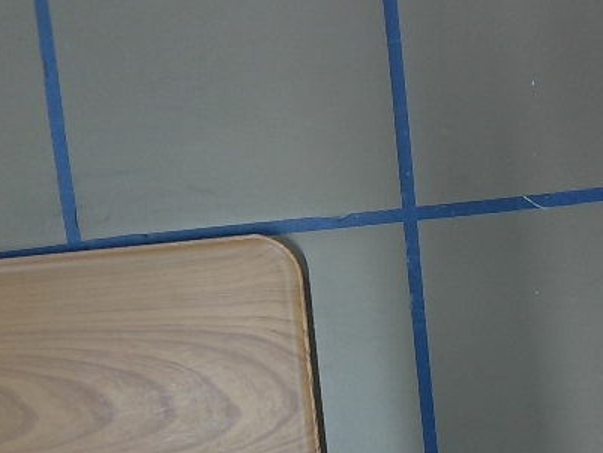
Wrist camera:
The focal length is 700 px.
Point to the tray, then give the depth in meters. (x=92, y=396), 0.52 meters
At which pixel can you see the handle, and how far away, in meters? Not found.
